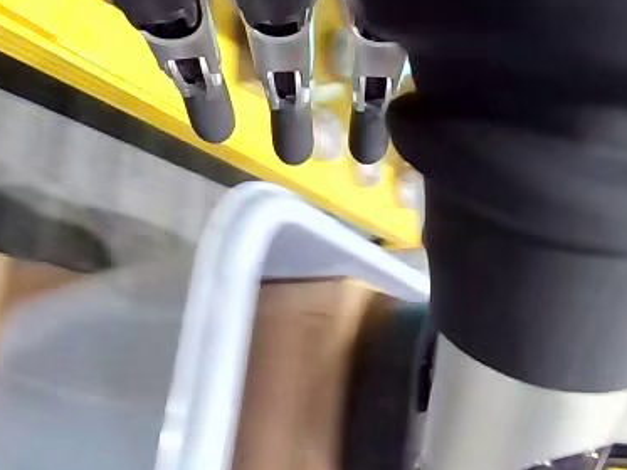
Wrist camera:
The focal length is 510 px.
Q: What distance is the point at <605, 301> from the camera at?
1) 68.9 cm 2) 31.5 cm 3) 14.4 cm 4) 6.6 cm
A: 4)
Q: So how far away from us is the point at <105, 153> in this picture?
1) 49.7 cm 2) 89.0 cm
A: 2)
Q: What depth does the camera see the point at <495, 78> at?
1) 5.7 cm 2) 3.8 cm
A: 1)
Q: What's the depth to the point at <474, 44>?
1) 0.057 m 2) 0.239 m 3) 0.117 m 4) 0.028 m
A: 1)
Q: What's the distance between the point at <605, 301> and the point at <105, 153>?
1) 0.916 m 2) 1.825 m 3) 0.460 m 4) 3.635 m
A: 1)
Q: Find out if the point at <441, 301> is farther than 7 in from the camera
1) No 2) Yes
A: 1)
